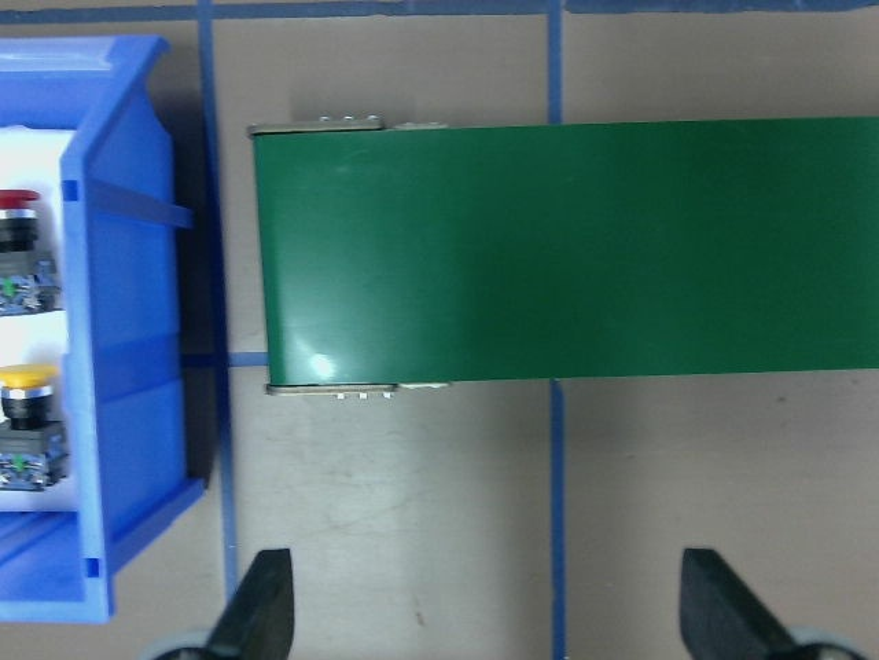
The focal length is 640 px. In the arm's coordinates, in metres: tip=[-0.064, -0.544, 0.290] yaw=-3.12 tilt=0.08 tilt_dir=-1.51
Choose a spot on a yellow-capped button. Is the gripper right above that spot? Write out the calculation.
Yellow-capped button: pixel (17, 377)
Where the gripper would land: (465, 399)
Offset right in the image ≈ -0.282 m
Offset up in the image ≈ 0.028 m
Image right, in the arm's axes = (cos(yaw), sin(yaw)) = (cos(-3.12), sin(-3.12)) = (-1.000, -0.022)
Image up, in the arm's axes = (-sin(yaw), cos(yaw)) = (0.022, -1.000)
Move = offset right × image right + offset up × image up = -0.282 × (-1.000, -0.022) + 0.028 × (0.022, -1.000) = (0.283, -0.022) m
Target = tip + move = (-0.064, -0.544) + (0.283, -0.022) = (0.219, -0.566) m
Distance to move = √(0.283² + (-0.022)²) = 0.284 m
Lined up (within 0.02 m)? 0.284 ≥ 0.02, so no
